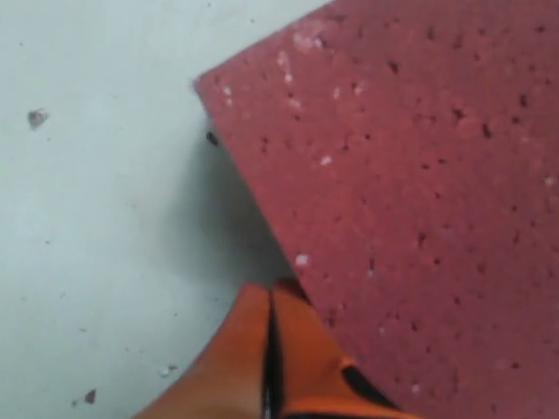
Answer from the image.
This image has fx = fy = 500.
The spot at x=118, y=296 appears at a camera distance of 159mm.
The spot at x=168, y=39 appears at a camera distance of 144mm.
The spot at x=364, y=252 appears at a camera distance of 107mm.
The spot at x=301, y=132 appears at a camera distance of 103mm.
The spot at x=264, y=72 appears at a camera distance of 101mm.
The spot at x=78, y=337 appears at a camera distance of 161mm.
